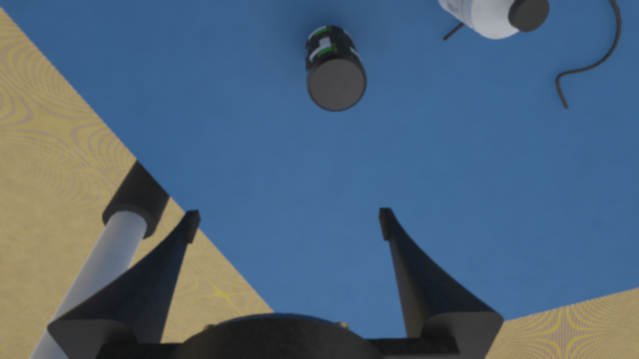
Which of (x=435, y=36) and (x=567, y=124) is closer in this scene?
(x=435, y=36)

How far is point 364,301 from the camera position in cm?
84.2

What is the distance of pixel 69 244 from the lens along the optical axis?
69.44 inches

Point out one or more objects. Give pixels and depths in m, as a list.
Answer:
- can [334,69]: 0.380 m

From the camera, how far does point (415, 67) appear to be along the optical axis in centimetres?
50.8

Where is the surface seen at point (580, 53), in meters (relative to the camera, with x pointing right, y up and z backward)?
(0.368, 0.178, -0.508)

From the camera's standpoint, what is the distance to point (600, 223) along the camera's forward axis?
72.1 cm

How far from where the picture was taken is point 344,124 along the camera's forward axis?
1.828 ft

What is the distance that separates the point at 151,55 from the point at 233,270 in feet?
5.330

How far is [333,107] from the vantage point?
40.6 centimetres

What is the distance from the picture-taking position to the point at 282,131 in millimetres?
559

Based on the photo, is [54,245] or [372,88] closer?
[372,88]

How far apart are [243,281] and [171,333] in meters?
0.706

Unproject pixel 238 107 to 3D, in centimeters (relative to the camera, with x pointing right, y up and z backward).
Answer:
(-11.9, 10.5, -53.2)

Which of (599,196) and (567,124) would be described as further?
(599,196)

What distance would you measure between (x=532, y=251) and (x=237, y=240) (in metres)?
0.614

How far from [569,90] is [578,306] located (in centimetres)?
241.4

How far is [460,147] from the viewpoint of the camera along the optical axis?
1.949 feet
